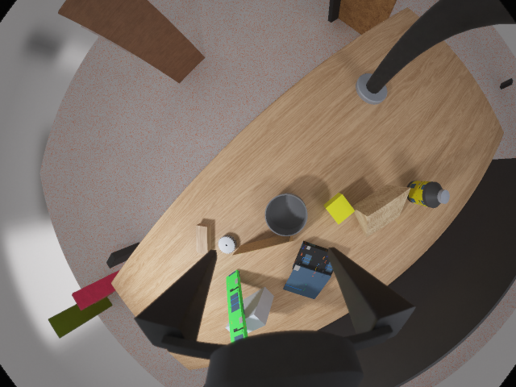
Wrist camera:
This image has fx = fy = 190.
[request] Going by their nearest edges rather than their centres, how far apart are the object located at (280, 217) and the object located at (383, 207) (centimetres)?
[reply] 11.8 centimetres.
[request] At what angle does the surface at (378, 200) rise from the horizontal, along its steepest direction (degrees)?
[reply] 90 degrees.
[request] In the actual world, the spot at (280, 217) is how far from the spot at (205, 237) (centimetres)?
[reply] 21.9 centimetres.
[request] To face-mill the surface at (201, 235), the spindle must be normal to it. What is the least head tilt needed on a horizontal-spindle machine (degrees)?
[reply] 90 degrees.
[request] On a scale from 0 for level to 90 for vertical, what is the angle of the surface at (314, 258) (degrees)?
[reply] 0 degrees.
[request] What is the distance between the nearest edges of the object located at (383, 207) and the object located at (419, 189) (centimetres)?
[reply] 4.4 centimetres.
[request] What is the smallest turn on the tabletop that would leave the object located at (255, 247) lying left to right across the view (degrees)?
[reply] 19 degrees.
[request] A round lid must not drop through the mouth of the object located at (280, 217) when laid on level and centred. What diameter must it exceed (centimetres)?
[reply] 9.5 centimetres.
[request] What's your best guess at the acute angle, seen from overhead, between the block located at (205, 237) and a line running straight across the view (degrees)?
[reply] 87 degrees.
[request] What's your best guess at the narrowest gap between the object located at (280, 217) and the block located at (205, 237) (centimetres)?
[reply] 17.3 centimetres.
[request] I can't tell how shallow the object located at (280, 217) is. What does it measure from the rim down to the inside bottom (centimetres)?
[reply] 4.8 centimetres.
